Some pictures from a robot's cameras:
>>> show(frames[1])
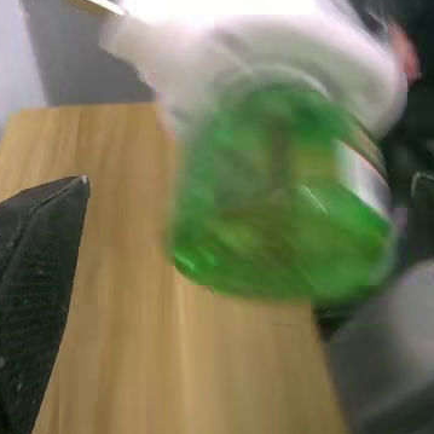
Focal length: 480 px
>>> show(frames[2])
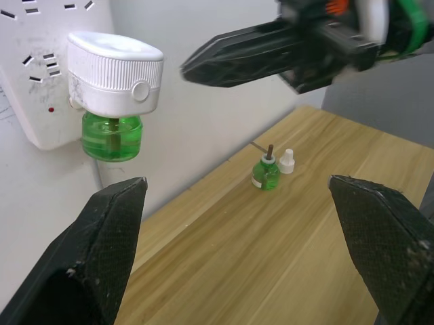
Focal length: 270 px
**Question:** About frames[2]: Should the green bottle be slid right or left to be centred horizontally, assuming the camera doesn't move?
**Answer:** right

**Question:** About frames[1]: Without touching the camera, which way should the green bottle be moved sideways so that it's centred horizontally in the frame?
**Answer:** left

